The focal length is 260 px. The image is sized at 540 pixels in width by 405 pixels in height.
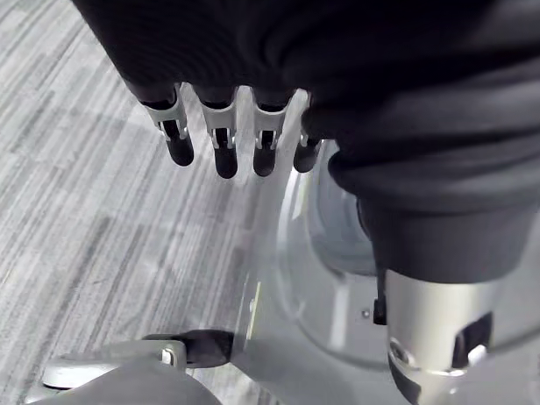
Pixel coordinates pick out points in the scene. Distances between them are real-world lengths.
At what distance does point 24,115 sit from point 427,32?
80.4 cm

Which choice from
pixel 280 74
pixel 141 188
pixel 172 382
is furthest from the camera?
pixel 141 188

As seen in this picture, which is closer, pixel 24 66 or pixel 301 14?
pixel 301 14

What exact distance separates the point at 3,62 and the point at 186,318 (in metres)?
0.733

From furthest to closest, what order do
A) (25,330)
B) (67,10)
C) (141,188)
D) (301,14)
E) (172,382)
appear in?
1. (67,10)
2. (141,188)
3. (25,330)
4. (172,382)
5. (301,14)

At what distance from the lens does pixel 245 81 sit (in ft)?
0.284

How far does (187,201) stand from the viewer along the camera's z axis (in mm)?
599

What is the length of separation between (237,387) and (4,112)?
74.9 centimetres

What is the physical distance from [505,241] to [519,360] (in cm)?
10.8

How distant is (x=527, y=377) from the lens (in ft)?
0.351

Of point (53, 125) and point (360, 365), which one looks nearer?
point (360, 365)

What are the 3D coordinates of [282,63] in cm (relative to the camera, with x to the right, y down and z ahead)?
(0.3, -3.2, 6.2)

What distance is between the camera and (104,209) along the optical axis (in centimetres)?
55.4

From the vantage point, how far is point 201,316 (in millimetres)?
514

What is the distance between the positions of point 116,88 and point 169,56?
2.393ft

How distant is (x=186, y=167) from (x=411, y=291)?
2.037 ft

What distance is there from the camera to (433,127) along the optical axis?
4.6 cm

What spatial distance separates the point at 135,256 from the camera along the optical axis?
20.91 inches

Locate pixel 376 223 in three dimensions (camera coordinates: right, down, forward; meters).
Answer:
(0.025, 0.005, 0.061)

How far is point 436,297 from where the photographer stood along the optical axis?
0.195 ft

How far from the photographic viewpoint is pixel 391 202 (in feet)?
0.181

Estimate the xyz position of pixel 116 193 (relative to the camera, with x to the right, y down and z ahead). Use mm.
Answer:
(-327, -19, 572)

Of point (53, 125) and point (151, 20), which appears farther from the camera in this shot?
point (53, 125)
